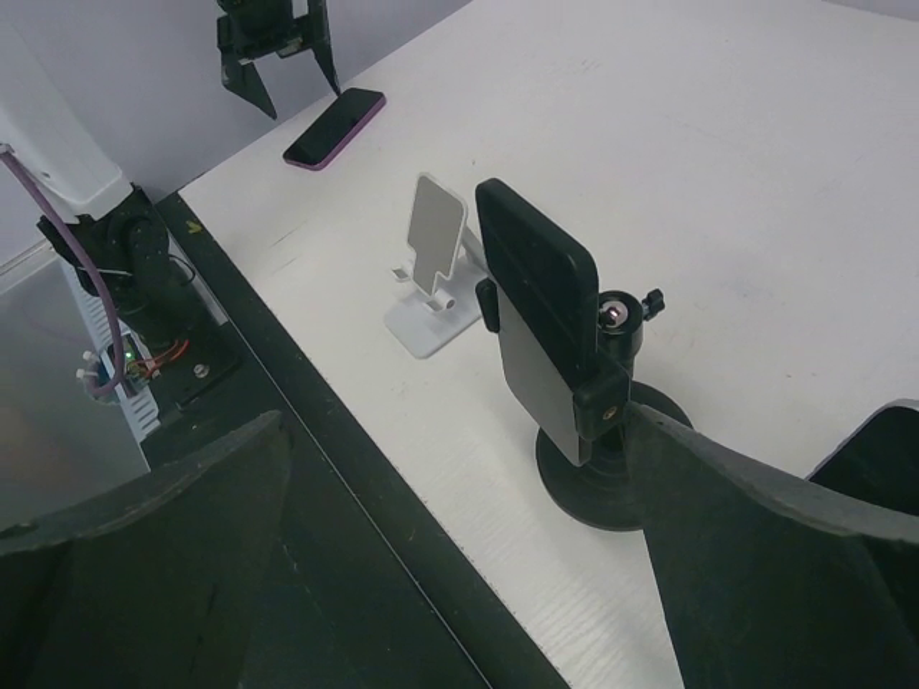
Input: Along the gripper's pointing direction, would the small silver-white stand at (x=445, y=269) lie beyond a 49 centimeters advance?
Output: No
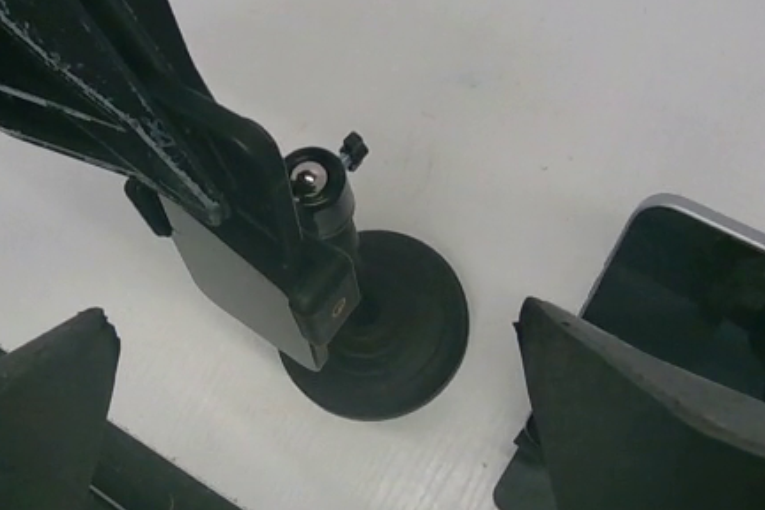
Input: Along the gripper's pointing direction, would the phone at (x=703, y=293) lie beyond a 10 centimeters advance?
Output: No
